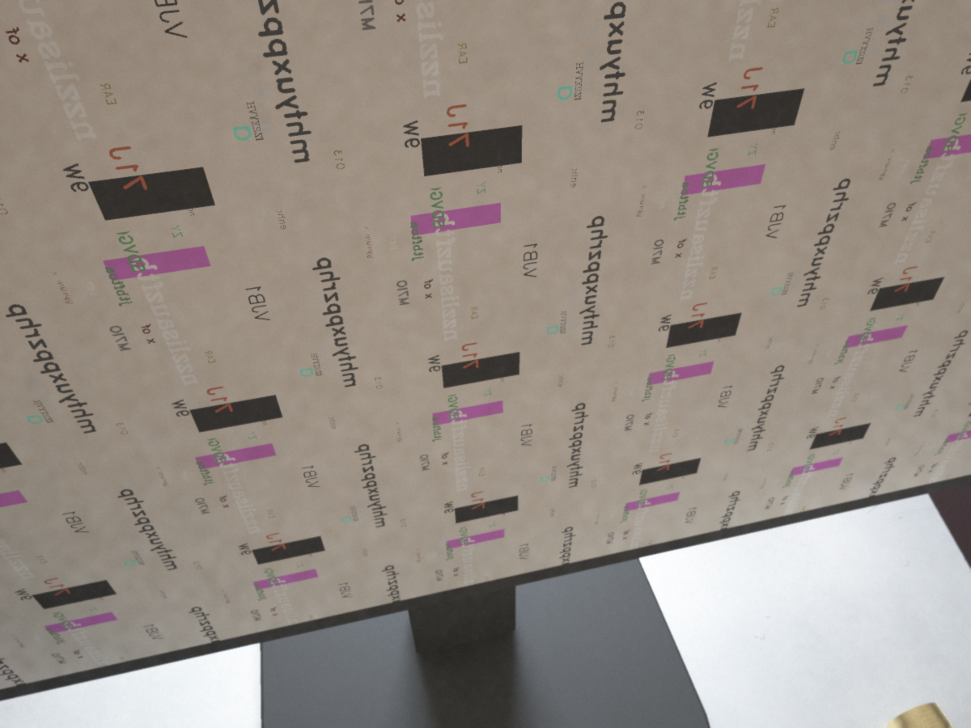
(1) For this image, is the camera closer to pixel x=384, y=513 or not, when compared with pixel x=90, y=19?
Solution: No
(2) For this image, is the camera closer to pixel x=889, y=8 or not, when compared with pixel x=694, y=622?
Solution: Yes
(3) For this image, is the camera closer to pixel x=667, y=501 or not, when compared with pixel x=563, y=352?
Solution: No
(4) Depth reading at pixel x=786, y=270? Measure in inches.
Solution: 9.9 inches
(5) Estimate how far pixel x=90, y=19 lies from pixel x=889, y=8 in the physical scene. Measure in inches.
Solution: 7.6 inches
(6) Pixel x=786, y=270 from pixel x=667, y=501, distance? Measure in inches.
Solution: 5.0 inches
